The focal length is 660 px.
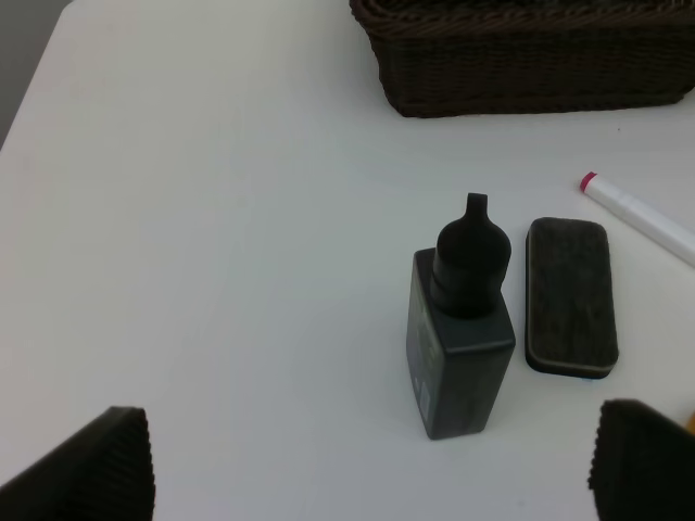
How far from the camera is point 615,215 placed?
0.471 meters

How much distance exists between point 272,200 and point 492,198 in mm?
162

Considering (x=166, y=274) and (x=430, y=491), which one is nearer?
(x=430, y=491)

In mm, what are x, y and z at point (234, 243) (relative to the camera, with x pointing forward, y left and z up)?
(466, 79, 10)

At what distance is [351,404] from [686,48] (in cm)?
35.2

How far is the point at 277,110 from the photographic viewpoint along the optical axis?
545 mm

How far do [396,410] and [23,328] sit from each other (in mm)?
245

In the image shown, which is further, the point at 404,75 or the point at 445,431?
the point at 404,75

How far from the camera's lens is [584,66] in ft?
1.615

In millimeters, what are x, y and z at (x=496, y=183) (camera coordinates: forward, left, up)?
(492, -112, 55)

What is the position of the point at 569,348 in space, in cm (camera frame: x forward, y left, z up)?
(38.8, -13.0, -5.3)

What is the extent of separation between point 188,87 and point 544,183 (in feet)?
0.997

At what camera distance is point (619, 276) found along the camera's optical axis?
0.441 metres

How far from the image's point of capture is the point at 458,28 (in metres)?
0.443

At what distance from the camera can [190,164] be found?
0.511m

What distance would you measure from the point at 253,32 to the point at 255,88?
3.08 inches

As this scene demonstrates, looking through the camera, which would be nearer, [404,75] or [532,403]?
[532,403]

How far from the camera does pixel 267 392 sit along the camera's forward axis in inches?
15.72

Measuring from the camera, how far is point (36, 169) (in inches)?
20.12

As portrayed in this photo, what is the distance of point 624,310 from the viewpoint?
0.426 m

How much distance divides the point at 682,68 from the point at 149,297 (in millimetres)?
421
